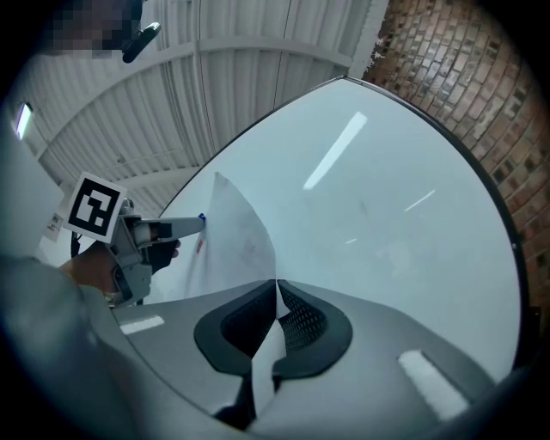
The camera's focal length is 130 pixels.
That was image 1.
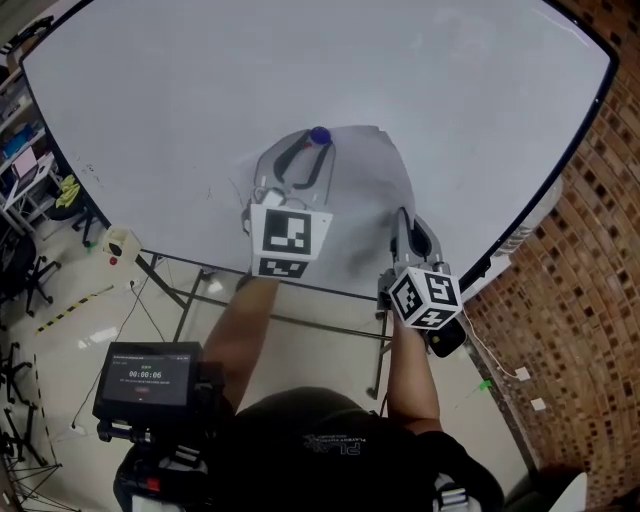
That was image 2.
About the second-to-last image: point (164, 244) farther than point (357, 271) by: 0.07 m
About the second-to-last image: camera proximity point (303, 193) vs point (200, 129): point (303, 193)
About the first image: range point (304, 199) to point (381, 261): 0.12 m
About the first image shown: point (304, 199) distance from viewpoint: 0.18 m
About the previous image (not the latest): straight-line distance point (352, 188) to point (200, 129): 1.68 m
